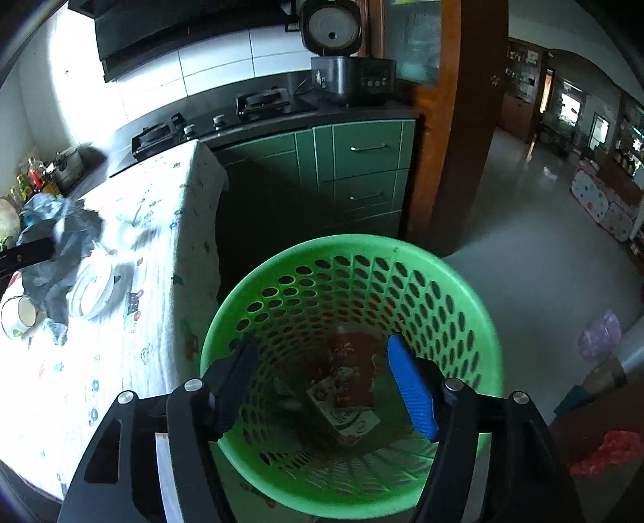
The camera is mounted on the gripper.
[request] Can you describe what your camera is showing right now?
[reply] A bright green perforated basket with a packet inside sits between two black gripper fingers in a kitchen, with a cloth-covered table on the left, green cabinets and a stove behind, and another room on the right.
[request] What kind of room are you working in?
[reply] I'm in a home kitchen that opens onto another room.
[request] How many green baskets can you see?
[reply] Just one.
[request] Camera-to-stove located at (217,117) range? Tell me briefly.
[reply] It's 0.654m away.
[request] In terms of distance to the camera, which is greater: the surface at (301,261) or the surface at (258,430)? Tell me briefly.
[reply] The surface at (301,261), I'd say.
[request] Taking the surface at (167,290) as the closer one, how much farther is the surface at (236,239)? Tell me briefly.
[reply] Around 0.663m deeper.
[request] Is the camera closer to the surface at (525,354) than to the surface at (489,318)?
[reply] no
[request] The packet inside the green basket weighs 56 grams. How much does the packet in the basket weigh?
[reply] The packet in the basket weighs 56 grams.
